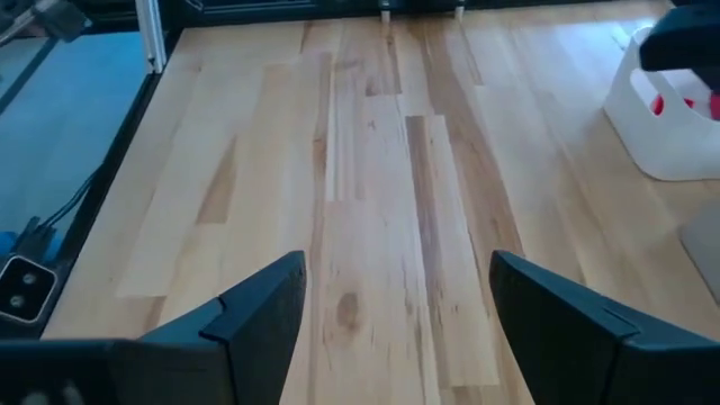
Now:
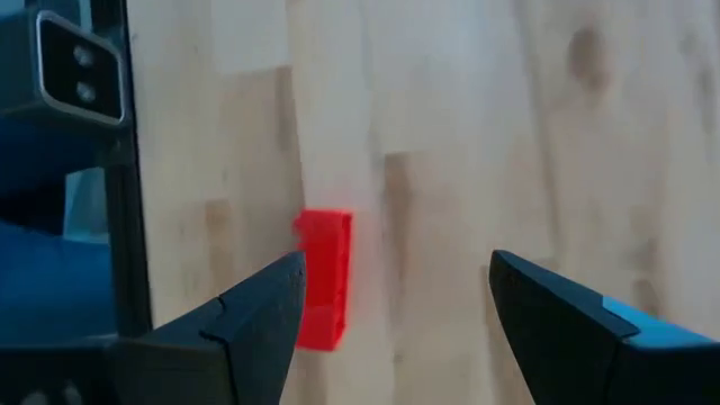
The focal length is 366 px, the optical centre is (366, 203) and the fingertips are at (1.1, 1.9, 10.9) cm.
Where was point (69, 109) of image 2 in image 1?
out of view
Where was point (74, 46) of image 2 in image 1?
[26, 273]
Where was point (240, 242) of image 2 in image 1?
out of view
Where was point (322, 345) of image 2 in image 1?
out of view
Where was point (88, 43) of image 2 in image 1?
[39, 269]
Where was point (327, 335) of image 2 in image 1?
out of view
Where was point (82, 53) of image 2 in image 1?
[30, 277]
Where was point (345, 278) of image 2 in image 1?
out of view
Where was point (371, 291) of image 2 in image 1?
out of view
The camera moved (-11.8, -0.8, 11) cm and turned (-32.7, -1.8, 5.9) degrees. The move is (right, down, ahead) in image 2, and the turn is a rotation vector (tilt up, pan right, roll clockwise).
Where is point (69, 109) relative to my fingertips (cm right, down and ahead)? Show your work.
Same point in image 1: out of view, so can't triangulate
Estimated depth: about 16.8 cm
Right of the camera: about -13.9 cm
Down from the camera: about -4.4 cm
Offset = (right, down, depth) - fingertips = (-13.9, -4.4, 16.8) - (1.1, 1.9, 10.9) = (-15.0, -6.3, 5.9) cm
Would closing now pinch that exact spot? no
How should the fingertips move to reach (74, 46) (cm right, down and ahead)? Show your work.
Same point in image 1: (26, 273)
Lens distortion: too large to triangulate
Estimated depth: about 17.4 cm
Right of the camera: about -14.1 cm
Down from the camera: about -7.6 cm
Offset = (right, down, depth) - fingertips = (-14.1, -7.6, 17.4) - (1.1, 1.9, 10.9) = (-15.2, -9.5, 6.5) cm
Would closing now pinch that exact spot? no
